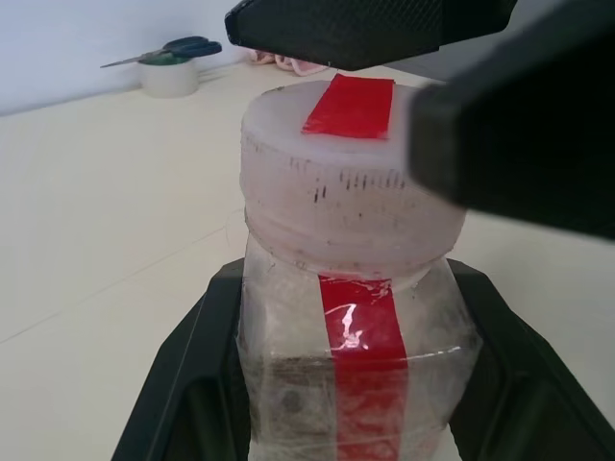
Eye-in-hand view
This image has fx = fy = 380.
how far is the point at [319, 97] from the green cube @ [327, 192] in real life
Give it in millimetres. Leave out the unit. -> can't see any green cube
Give a pixel on the upright bottle, and its distance along the optical axis in millimetres. -> [357, 374], 58 millimetres
I want to know how far the point at [2, 333] is from the camera. Give it in millimetres. Leave out the unit. -> 226
How far off is the point at [317, 116] from the point at [428, 30], in millimetres? Leave out the unit. -> 33
